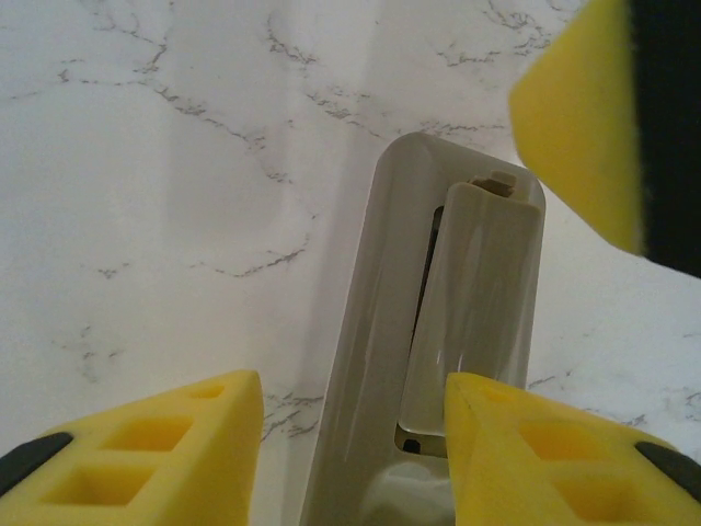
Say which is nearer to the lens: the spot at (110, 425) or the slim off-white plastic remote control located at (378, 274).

the spot at (110, 425)

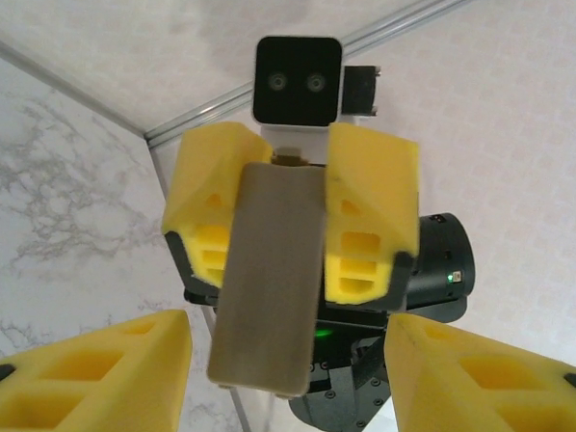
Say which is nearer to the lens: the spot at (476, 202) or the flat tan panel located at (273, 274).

the flat tan panel located at (273, 274)

